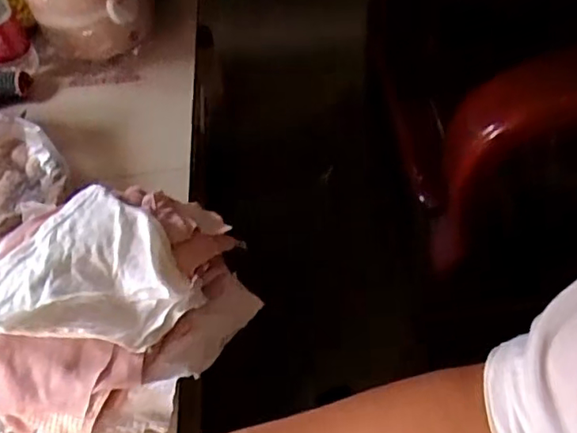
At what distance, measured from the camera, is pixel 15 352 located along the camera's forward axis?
490 mm

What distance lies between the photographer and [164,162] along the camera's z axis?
751 mm

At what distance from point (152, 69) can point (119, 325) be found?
1.393ft

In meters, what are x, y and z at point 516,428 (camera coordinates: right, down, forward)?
(0.148, 0.138, 0.346)

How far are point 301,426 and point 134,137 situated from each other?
1.687ft

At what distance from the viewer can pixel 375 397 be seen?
0.392 m

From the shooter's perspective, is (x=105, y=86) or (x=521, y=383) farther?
(x=105, y=86)

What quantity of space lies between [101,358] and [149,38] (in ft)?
1.670

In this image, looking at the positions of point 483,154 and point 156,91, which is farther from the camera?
point 156,91

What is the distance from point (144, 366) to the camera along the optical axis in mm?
504

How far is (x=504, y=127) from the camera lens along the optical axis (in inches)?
22.13

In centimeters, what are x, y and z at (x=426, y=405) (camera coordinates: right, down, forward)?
(9.7, 13.4, 38.0)

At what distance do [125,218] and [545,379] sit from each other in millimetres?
403

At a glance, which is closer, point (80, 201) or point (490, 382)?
point (490, 382)

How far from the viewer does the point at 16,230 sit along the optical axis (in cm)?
58.1

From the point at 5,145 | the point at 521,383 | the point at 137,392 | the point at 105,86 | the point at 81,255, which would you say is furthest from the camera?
the point at 105,86

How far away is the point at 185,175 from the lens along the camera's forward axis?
735 millimetres

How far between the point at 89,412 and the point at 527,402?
348 millimetres

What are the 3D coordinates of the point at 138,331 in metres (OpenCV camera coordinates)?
(-0.136, 0.106, 0.512)

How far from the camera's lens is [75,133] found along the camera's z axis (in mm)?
739

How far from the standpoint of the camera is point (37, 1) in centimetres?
74.8

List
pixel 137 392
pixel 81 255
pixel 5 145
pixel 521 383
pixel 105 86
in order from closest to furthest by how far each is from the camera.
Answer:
pixel 521 383 < pixel 137 392 < pixel 81 255 < pixel 5 145 < pixel 105 86

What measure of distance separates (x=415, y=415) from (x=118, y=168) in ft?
1.707
